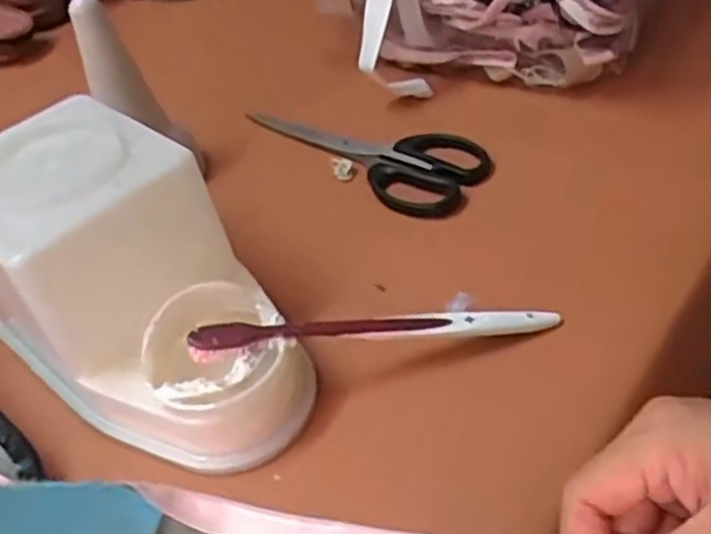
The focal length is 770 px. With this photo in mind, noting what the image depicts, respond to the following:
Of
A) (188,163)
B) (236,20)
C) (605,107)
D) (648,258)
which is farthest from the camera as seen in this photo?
(236,20)

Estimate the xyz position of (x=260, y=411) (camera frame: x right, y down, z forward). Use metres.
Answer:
(-0.044, 0.068, 0.383)

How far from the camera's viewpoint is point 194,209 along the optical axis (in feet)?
1.342

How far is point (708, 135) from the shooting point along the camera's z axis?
507 mm

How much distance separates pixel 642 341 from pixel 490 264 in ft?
0.472

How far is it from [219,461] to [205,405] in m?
0.035

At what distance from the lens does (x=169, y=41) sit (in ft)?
2.589

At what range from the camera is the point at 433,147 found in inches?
20.74

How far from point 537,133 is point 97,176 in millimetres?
289

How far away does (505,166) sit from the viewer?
546 millimetres

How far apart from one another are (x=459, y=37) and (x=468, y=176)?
0.127 m

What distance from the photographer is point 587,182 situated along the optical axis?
54.1 centimetres

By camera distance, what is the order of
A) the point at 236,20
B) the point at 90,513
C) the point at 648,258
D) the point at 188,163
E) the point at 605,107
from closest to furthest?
the point at 90,513 → the point at 188,163 → the point at 605,107 → the point at 648,258 → the point at 236,20

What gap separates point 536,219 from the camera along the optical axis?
57.9cm

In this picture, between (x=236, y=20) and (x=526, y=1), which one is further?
(x=236, y=20)

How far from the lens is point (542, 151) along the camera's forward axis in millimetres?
527

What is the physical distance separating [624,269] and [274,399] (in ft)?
1.096

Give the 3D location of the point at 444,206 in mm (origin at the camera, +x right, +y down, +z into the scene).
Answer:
(57, -39, 492)

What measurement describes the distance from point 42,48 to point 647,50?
52.5 cm

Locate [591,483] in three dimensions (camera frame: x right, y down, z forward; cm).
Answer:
(8.3, 7.5, 26.9)

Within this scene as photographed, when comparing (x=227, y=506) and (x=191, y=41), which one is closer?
(x=227, y=506)

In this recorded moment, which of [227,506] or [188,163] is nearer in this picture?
[227,506]

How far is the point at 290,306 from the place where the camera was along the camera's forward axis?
2.177 ft
